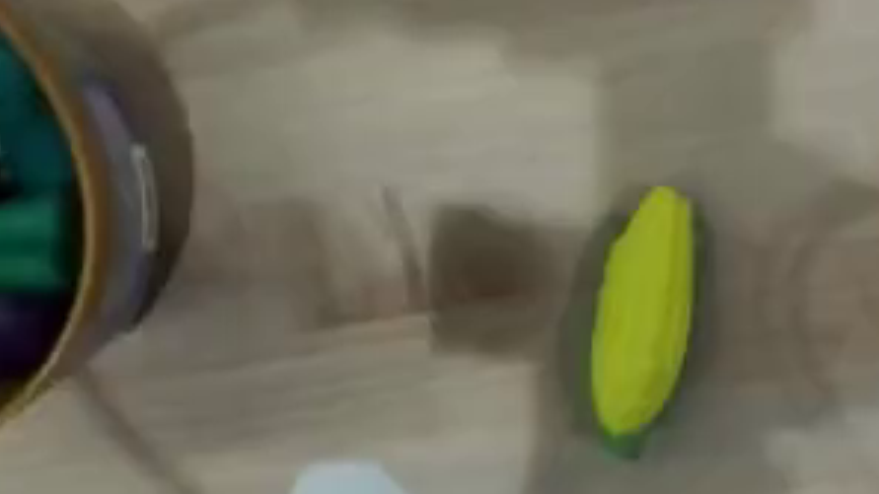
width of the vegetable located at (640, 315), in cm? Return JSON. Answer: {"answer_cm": 3.5}
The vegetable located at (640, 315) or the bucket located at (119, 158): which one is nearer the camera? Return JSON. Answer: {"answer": "bucket"}
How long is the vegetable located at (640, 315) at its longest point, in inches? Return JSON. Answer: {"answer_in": 3.9}
